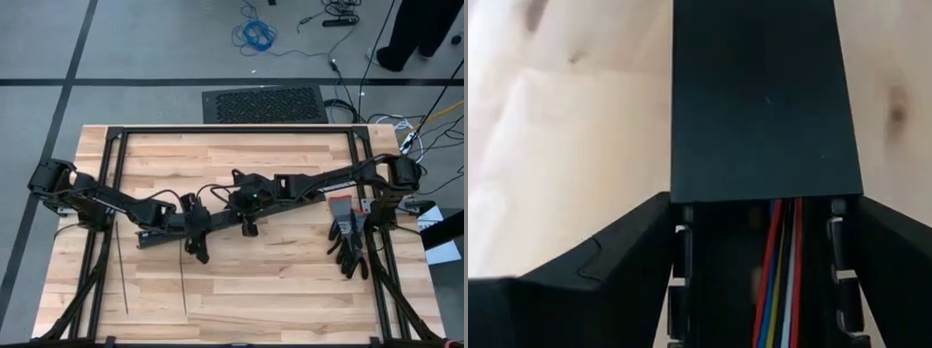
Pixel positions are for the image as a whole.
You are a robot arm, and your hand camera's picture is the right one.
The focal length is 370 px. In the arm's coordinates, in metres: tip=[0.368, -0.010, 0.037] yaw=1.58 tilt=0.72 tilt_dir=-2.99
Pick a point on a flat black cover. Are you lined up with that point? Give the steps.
Flat black cover: pixel (761, 75)
Spot straight below the gripper: (765, 213)
Gap right in the picture ≈ 0.001 m
Gap up in the picture ≈ 0.034 m
Picture right, in the arm's axes = (cos(yaw), sin(yaw)) = (cos(1.58), sin(1.58)) = (-0.009, 1.000)
Picture up, in the arm's axes = (-sin(yaw), cos(yaw)) = (-1.000, -0.009)
Move = gap right * picture right + gap up * picture up = 0.001 * (-0.009, 1.000) + 0.034 * (-1.000, -0.009) = (-0.034, 0.001) m
Goal = tip + move = (0.368, -0.010) + (-0.034, 0.001) = (0.334, -0.009) m
Distance to move = sqrt((-0.034)^2 + 0.001^2) = 0.034 m
Lined up (within 0.02 m)? 0.034 >= 0.02, so no
